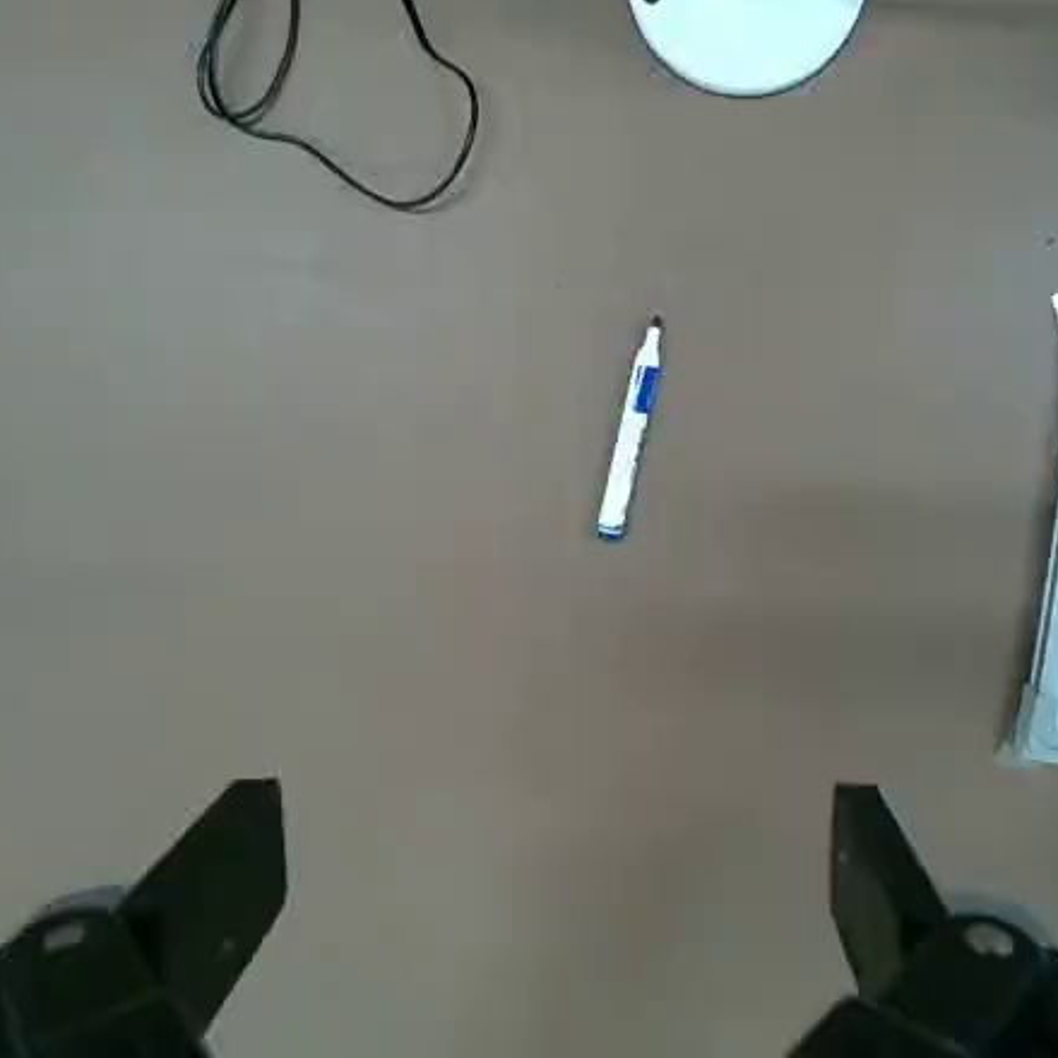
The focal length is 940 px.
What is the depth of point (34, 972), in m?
0.091
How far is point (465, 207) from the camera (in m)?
0.550
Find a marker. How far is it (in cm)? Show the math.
Location: (631, 434)
Opposite edges: (608, 540), (658, 317)
Apparent span = √((658 - 608)² + (540 - 317)²) = 229 px
Real span ≈ 13.6 cm
Depth = focal length · real span / apparent span = 940 · 13.6 / 229 = 55.8 cm
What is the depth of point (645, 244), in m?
0.555
